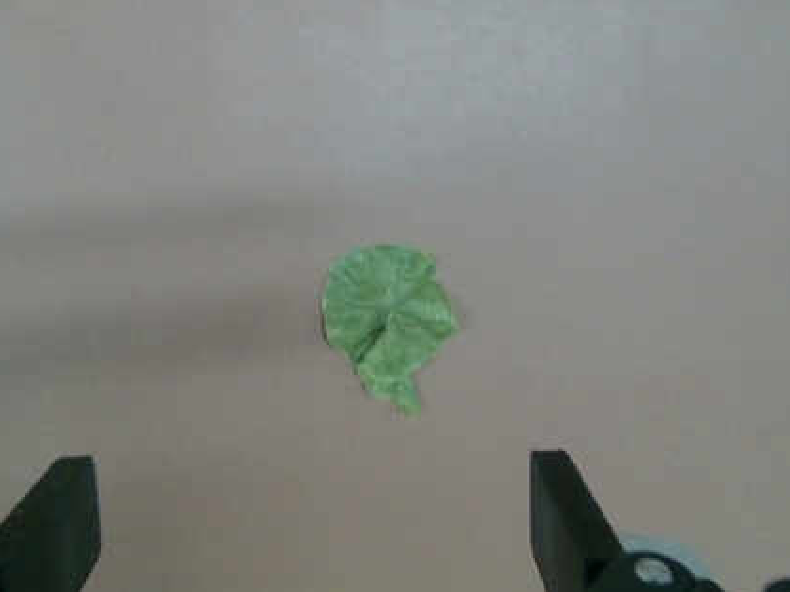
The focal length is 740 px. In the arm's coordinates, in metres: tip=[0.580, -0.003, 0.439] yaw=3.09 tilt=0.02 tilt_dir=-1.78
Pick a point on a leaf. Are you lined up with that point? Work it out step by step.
Leaf: at (387, 311)
Going straight down, the gripper lands at: (344, 217)
Error right in the picture: about 0.034 m
Error up in the picture: about -0.077 m
Picture right, in the arm's axes = (cos(yaw), sin(yaw)) = (cos(3.09), sin(3.09)) = (-0.999, 0.052)
Picture up, in the arm's axes = (-sin(yaw), cos(yaw)) = (-0.052, -0.999)
Move = error right * picture right + error up * picture up = 0.034 * (-0.999, 0.052) + (-0.077) * (-0.052, -0.999) = (-0.030, 0.079) m
New position = tip + move = (0.580, -0.003) + (-0.030, 0.079) = (0.550, 0.076) m
Distance to move = sqrt((-0.030)^2 + 0.079^2) = 0.085 m
Lined up (within 0.02 m)? 0.085 >= 0.02, so no
